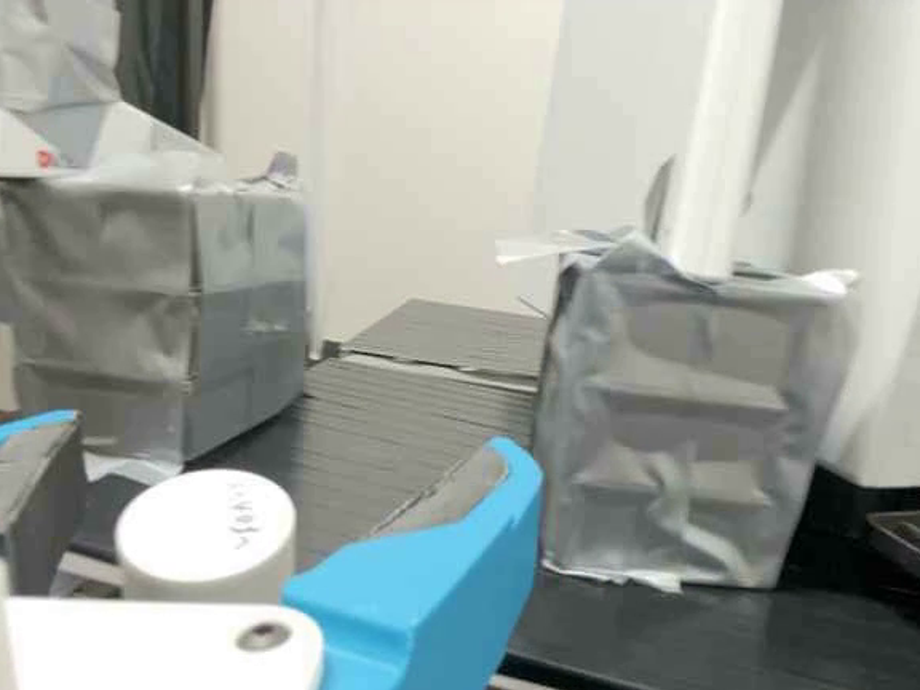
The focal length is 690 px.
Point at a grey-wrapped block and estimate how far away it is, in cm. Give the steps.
Pixel: (690, 390)
Opposite edges: (648, 582), (710, 285)
Apparent size = √((710 - 648)² + (582 - 285)²) = 303 px
Physical size ≈ 10.9 cm
Distance = focal length · physical size / apparent size = 690 · 10.9 / 303 = 24.8 cm
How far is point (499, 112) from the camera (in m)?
1.010
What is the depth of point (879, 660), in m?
0.226
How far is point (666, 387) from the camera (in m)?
0.237
